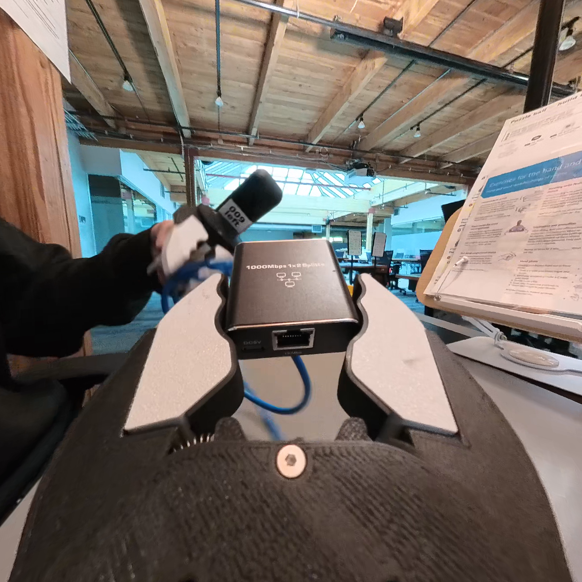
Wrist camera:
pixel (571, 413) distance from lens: 28.9 cm
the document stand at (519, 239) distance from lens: 39.5 cm
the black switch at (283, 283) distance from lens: 10.8 cm
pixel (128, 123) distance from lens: 451.4 cm
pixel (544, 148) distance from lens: 43.3 cm
